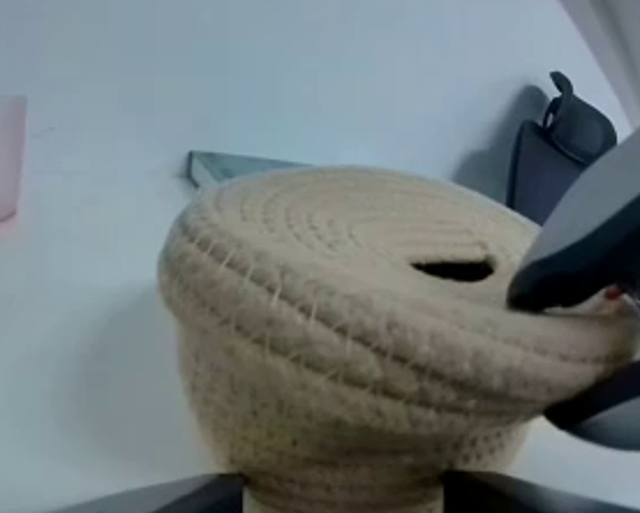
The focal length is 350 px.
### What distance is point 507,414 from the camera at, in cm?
approximately 7.0 cm

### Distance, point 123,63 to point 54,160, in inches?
approximately 5.4 in

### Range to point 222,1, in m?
approximately 0.370 m

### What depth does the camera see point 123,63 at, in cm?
approximately 35.1 cm

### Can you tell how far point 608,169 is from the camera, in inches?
approximately 3.3 in

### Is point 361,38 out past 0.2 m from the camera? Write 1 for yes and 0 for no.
1

